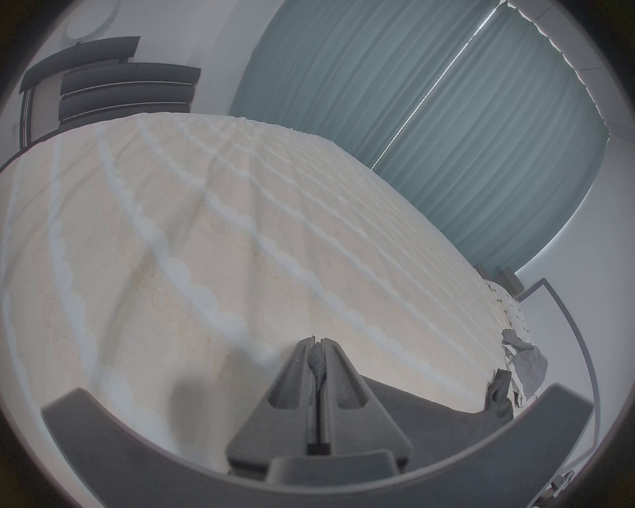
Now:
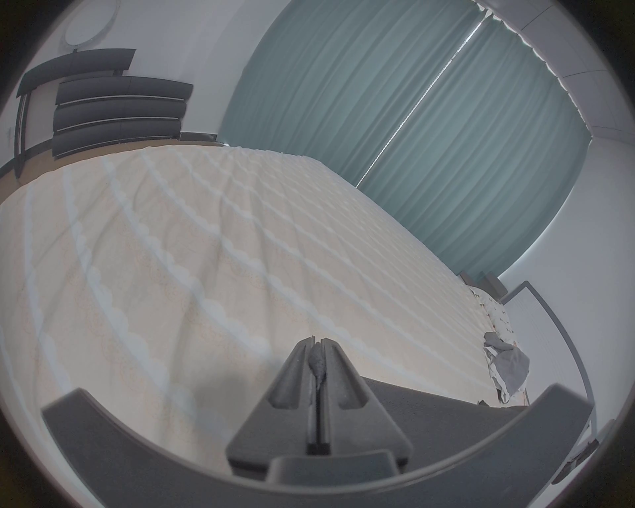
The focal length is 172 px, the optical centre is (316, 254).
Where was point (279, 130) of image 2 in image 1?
[290, 112]
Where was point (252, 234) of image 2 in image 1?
[245, 191]
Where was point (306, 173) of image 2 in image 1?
[317, 148]
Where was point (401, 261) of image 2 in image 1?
[421, 243]
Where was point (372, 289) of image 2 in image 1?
[391, 267]
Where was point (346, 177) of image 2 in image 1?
[360, 159]
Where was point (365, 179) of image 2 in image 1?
[380, 162]
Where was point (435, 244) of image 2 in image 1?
[452, 234]
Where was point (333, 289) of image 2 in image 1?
[344, 261]
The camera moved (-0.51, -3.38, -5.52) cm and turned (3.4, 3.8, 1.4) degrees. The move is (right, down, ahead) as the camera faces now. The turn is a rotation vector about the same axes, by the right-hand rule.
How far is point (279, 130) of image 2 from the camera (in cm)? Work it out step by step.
Same point in image 1: (290, 112)
Lens distortion: too large to triangulate
Depth by eye ≈ 140.3 cm
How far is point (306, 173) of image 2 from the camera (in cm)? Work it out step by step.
Same point in image 1: (317, 148)
Lens distortion: too large to triangulate
Depth by eye ≈ 66.8 cm
